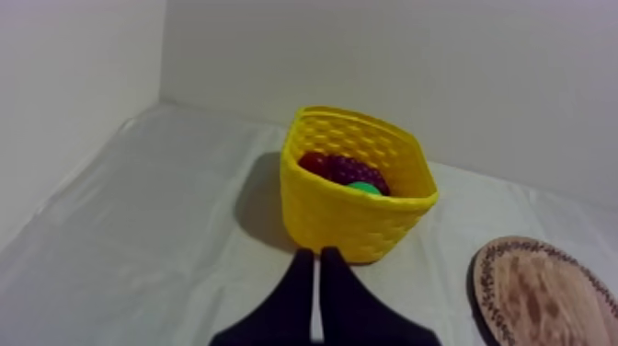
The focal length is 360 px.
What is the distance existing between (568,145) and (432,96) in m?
0.39

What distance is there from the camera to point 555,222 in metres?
0.62

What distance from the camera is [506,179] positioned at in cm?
74.6

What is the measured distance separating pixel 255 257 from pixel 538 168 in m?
0.70

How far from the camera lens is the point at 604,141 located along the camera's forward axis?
2.209 feet

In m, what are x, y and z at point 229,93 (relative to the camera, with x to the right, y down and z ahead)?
(-0.164, -0.171, 0.711)

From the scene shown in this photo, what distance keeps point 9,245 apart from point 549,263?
2.644 feet

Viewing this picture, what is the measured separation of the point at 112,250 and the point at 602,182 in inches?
43.23

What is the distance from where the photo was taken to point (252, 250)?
0.42 meters

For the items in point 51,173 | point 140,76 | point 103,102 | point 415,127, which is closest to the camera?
point 51,173

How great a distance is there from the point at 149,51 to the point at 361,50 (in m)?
0.42

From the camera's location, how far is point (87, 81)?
0.45 metres

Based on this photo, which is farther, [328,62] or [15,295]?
[328,62]

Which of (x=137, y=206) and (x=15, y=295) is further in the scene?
(x=137, y=206)

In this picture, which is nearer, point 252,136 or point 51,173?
point 51,173

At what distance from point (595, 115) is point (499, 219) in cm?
41.7

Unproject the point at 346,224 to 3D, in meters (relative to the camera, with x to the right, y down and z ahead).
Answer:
(0.041, 0.053, 0.389)

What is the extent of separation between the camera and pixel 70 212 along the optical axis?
1.325 ft

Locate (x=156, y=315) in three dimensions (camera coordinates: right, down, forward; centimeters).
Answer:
(-15.0, 13.8, 31.0)

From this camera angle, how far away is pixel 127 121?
0.61 metres

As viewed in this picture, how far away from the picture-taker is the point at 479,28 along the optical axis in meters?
0.60

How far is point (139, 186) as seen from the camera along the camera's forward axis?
0.48 meters

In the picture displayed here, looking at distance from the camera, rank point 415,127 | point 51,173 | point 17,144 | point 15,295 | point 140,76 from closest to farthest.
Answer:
point 15,295 → point 17,144 → point 51,173 → point 140,76 → point 415,127
